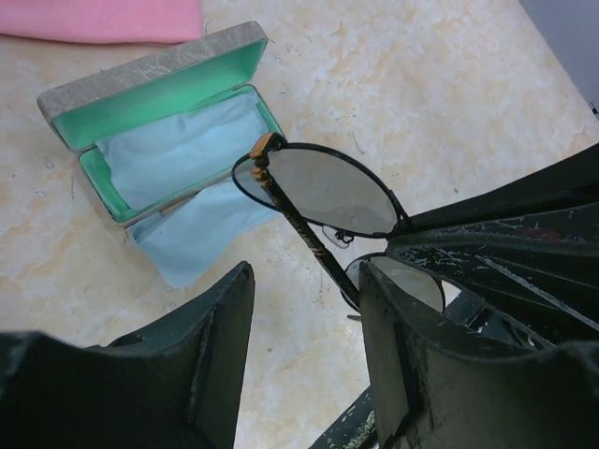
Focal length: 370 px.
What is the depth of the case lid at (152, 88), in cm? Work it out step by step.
Actual span ≈ 15.8 cm
Edge pixels: (50, 125), (263, 49)
Apparent span = √((263 - 50)² + (125 - 49)²) = 226 px
Depth = focal length × actual span / apparent span = 370 × 15.8 / 226 = 25.9 cm
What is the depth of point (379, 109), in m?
0.39
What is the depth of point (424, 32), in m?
0.43
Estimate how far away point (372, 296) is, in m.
0.12
